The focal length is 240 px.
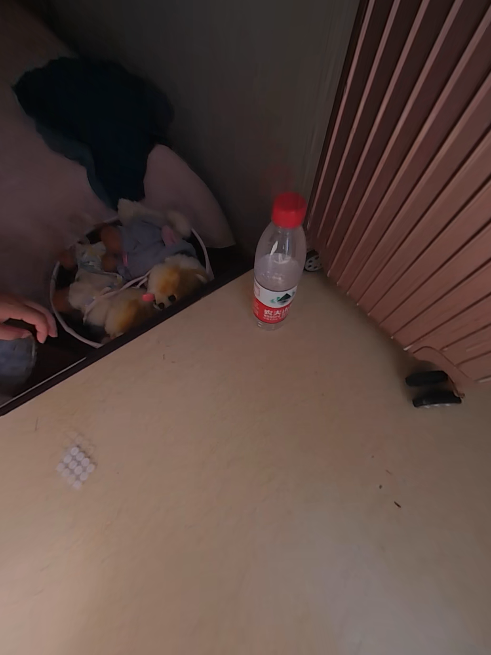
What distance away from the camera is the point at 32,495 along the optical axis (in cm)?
30.0

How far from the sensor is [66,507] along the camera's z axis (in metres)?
0.296

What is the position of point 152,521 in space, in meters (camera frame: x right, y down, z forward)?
(-0.114, 0.237, 0.291)

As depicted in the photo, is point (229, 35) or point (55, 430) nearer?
point (229, 35)

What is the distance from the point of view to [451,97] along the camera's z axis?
0.170 metres

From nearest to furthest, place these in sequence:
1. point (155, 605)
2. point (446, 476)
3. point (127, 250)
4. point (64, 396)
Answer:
1. point (155, 605)
2. point (446, 476)
3. point (64, 396)
4. point (127, 250)

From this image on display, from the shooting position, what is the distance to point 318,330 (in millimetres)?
387

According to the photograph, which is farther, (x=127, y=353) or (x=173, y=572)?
(x=127, y=353)

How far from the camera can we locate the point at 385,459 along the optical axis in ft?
1.034

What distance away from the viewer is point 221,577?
267mm

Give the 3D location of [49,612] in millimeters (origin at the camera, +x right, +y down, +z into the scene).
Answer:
(-211, 307, 256)

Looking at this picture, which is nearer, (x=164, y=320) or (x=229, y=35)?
(x=229, y=35)

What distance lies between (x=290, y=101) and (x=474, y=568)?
689mm

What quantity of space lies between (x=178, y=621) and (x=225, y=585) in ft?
0.185

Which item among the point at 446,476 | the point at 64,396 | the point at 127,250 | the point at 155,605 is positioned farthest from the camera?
the point at 127,250

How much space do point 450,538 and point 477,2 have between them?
0.473 metres

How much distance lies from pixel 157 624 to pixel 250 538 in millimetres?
122

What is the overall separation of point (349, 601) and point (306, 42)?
0.626 meters

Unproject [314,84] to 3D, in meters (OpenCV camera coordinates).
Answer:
(0.105, -0.368, 0.359)

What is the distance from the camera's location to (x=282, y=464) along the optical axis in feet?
1.037

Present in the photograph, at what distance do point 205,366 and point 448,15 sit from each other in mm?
395

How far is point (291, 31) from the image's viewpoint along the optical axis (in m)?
0.247

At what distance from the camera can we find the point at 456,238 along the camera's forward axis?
20.9 cm
